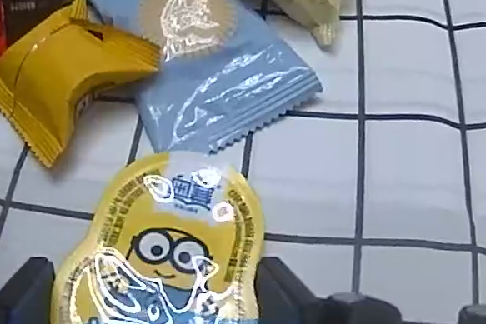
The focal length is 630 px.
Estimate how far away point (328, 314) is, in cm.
10.0
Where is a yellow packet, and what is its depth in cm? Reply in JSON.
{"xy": [42, 83], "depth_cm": 20.6}
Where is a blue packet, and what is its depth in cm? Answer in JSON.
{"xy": [227, 76], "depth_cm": 21.4}
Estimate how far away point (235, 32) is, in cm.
22.0
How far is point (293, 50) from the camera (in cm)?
21.6
